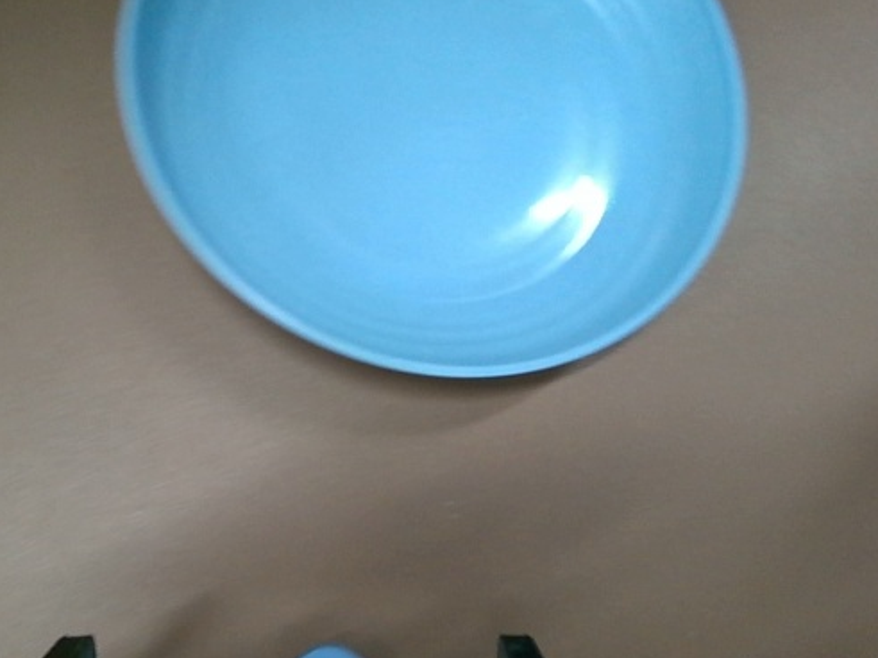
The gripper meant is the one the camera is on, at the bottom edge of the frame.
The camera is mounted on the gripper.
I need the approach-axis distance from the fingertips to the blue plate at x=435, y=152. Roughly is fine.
8 cm in the pointing direction.
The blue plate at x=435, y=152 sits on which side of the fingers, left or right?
right
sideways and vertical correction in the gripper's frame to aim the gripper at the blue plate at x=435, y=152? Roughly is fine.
It's 4 cm right and 14 cm up in the gripper's frame.
